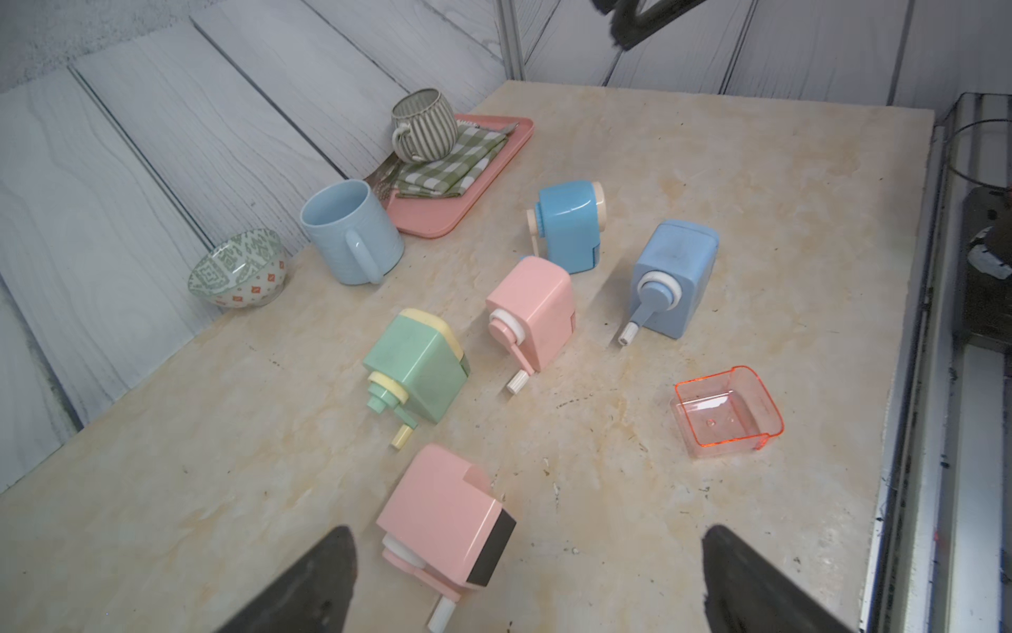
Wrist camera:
Could you tell me the width of the bright blue pencil sharpener @ (567,218)? Roughly is fine.
77 mm
Please identify which of the bright blue pencil sharpener @ (567,218) and the tray @ (427,218) is nearest the camera.
the bright blue pencil sharpener
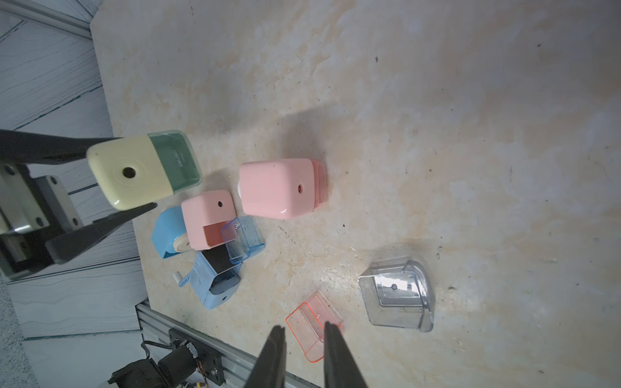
Please identify which of the pencil sharpener @ (145,167) and the blue sharpener @ (214,278) is nearest the camera.
the pencil sharpener
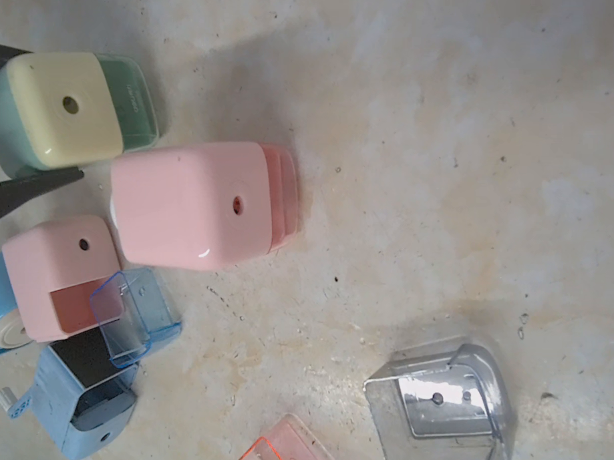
Please identify which of the pencil sharpener @ (68,111) and the small pink sharpener @ (202,203) is nearest the camera.
the small pink sharpener
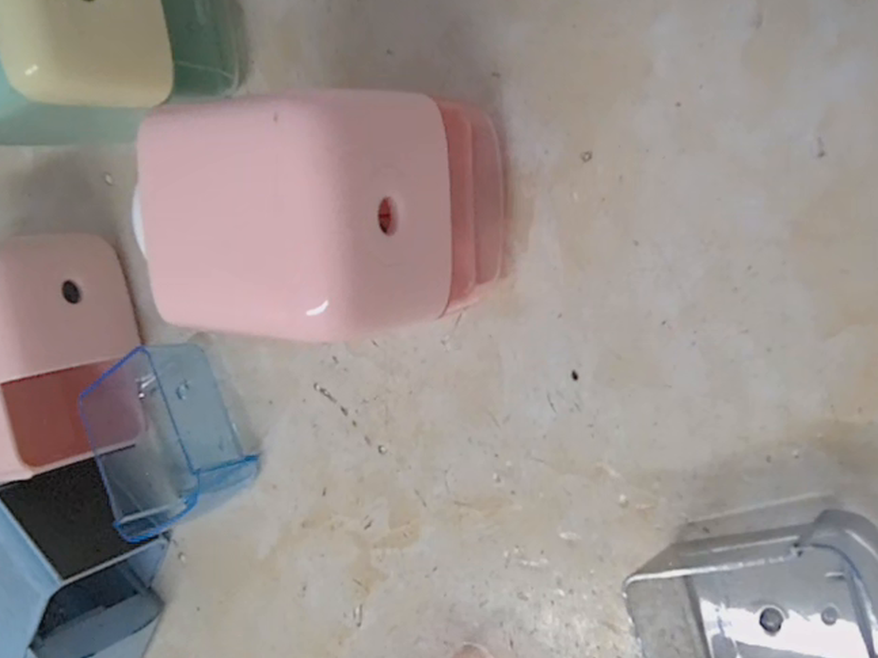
Please identify which of the pencil sharpener @ (64,14) and the small pink sharpener @ (318,205) is nearest the camera.
the small pink sharpener
